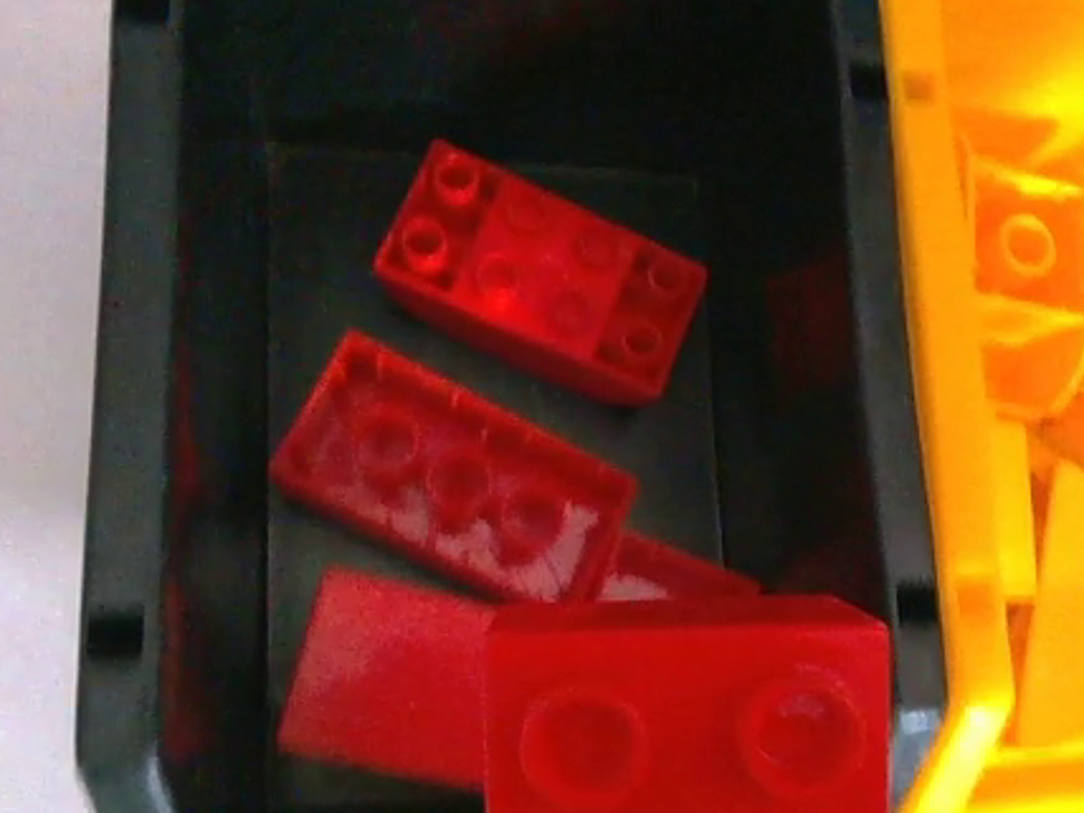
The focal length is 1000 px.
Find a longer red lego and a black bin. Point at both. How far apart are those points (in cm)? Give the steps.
Longer red lego: at (510, 267), depth ≈ 20.4 cm
Black bin: at (690, 87), depth ≈ 20.6 cm
Offset in the image plane ≈ 5.3 cm
Depth offset = 20.6 - 20.4 = 0.2 cm
Distance = sqrt(offset in the image plane^2 + depth offset^2) = sqrt(5.3^2 + 0.2^2) = 5.3 cm
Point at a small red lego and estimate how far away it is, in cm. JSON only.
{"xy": [685, 758], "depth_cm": 7.7}
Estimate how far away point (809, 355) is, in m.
0.18
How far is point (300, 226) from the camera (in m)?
0.21
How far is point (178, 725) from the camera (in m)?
0.14
